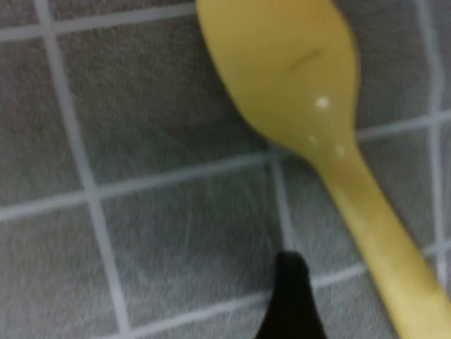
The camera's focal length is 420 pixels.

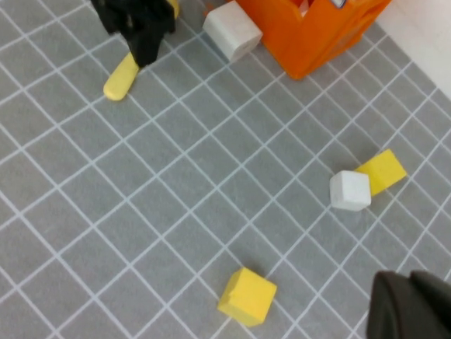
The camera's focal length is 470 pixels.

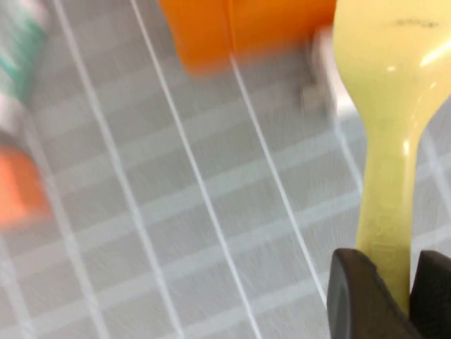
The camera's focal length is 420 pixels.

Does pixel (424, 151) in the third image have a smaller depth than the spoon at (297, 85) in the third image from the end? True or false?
False.
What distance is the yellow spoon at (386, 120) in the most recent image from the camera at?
12.1 cm.
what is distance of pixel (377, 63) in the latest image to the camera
12.2 cm.
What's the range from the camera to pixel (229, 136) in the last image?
29.7 cm.
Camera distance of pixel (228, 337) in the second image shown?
41.9 cm.
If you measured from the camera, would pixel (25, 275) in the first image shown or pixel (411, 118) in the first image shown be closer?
Pixel (25, 275) in the first image shown.
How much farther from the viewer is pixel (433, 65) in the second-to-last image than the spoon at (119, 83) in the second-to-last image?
15.1 cm.
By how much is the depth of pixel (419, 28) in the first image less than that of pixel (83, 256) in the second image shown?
27.2 cm.
